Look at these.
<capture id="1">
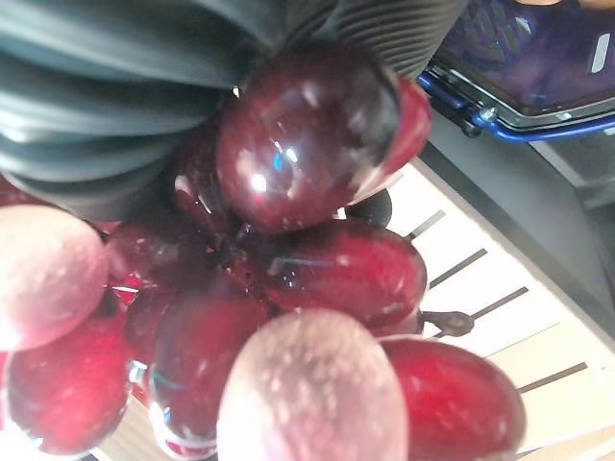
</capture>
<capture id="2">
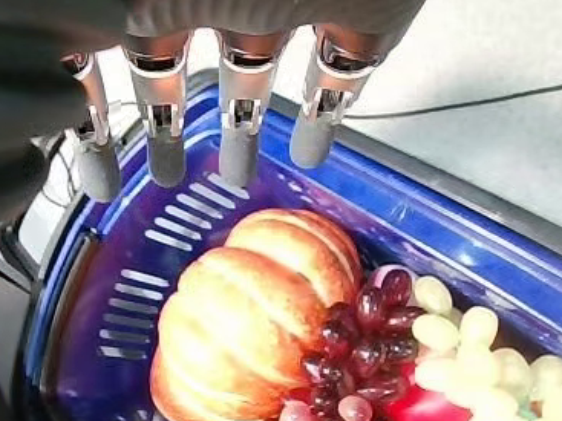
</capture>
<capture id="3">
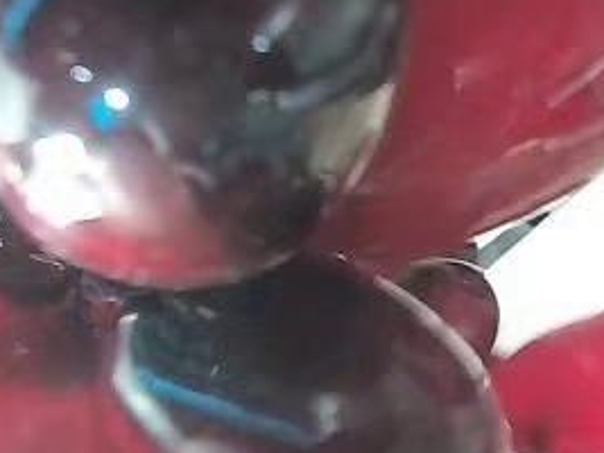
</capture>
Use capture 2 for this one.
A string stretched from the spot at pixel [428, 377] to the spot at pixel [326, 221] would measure 13.8 centimeters.
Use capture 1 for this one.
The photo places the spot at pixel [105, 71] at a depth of 4.8 centimeters.
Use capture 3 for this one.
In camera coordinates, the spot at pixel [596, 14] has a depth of 6.7 centimeters.
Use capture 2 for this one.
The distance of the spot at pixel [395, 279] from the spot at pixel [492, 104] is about 26.3 centimeters.
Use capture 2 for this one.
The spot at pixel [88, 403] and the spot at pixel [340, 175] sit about 27.6 centimeters from each other.
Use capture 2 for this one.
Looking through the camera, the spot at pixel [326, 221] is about 40.0 centimeters away.
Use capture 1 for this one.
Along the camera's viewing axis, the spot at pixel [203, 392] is 6.3 centimeters out.
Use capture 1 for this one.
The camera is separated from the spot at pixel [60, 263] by 6.0 centimeters.
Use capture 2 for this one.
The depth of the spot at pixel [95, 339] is 38.7 centimeters.
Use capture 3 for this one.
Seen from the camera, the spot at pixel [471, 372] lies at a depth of 6.7 centimeters.
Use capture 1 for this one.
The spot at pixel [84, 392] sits 6.7 centimeters from the camera.
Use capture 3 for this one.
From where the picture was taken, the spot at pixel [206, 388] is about 6.1 centimeters away.
